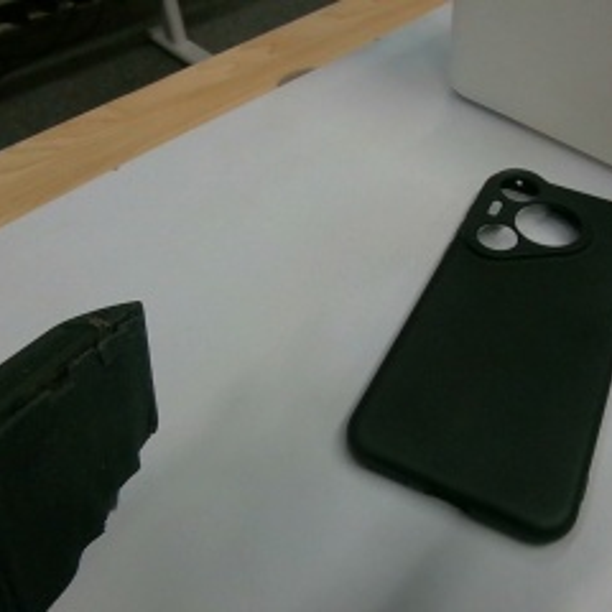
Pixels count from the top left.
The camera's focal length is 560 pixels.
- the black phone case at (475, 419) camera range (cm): 18.5
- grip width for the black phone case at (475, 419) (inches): 3.0
